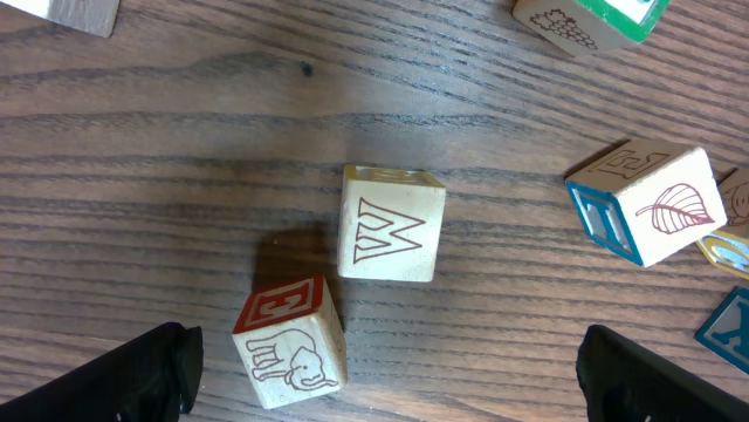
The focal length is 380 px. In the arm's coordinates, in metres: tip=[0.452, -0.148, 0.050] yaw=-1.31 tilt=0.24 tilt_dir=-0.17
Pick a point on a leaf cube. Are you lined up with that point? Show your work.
Leaf cube: at (644, 202)
Going straight down, the gripper lands at: (359, 265)
Error right in the picture ~ 0.087 m
Error up in the picture ~ 0.032 m
Picture right, in the arm's axes = (cos(yaw), sin(yaw)) = (cos(-1.31), sin(-1.31)) = (0.258, -0.966)
Picture up, in the arm's axes = (-sin(yaw), cos(yaw)) = (0.966, 0.258)
Move = error right * picture right + error up * picture up = 0.087 * (0.258, -0.966) + 0.032 * (0.966, 0.258) = (0.053, -0.076) m
New position = tip + move = (0.452, -0.148) + (0.053, -0.076) = (0.505, -0.224) m
Length of the move = sqrt(0.053**2 + (-0.076)**2) = 0.093 m
Lined up (within 0.02 m)? 0.093 >= 0.02, so no
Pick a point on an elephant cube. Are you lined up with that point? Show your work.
Elephant cube: at (290, 345)
Going straight down, the gripper lands at: (359, 265)
Error right in the picture ~ -0.024 m
Error up in the picture ~ -0.014 m
Picture right, in the arm's axes = (cos(yaw), sin(yaw)) = (cos(-1.31), sin(-1.31)) = (0.258, -0.966)
Picture up, in the arm's axes = (-sin(yaw), cos(yaw)) = (0.966, 0.258)
Move = error right * picture right + error up * picture up = -0.024 * (0.258, -0.966) + (-0.014) * (0.966, 0.258) = (-0.020, 0.020) m
New position = tip + move = (0.452, -0.148) + (-0.020, 0.020) = (0.432, -0.128) m
Length of the move = sqrt((-0.020)**2 + 0.020**2) = 0.028 m
Lined up (within 0.02 m)? 0.028 >= 0.02, so no
